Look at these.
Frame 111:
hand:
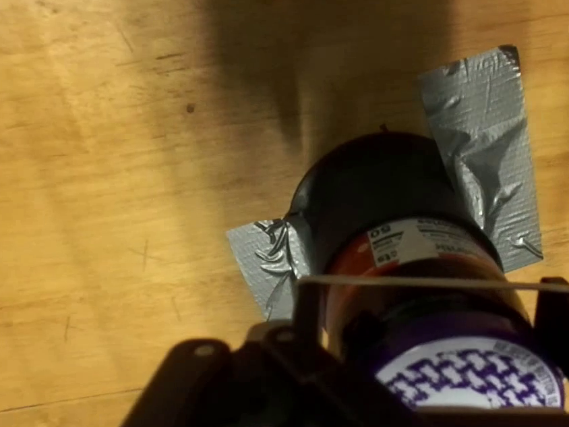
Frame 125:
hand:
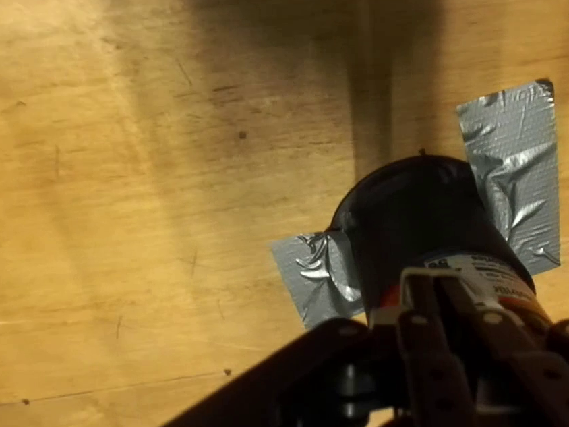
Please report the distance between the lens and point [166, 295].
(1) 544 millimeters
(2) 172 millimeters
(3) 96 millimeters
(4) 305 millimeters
(4)

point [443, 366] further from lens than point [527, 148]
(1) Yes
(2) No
(2)

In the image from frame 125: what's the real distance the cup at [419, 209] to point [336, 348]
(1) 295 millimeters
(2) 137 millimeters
(2)

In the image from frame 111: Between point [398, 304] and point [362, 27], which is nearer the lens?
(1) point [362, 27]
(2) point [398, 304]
(2)

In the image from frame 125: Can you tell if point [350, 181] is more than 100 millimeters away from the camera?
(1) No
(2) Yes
(2)

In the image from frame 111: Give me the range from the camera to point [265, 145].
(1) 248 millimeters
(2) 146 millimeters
(1)

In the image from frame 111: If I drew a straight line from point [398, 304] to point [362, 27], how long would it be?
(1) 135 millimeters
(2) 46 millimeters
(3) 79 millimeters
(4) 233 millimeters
(1)

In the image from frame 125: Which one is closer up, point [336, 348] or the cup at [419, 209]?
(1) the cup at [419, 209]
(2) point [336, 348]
(2)

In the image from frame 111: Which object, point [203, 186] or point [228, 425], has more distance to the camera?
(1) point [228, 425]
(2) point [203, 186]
(2)

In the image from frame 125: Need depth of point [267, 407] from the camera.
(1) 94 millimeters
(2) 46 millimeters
(1)

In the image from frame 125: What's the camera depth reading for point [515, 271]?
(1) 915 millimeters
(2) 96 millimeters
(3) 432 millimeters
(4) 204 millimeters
(4)

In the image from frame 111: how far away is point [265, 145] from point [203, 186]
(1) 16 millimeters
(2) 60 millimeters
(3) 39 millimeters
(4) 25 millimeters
(3)

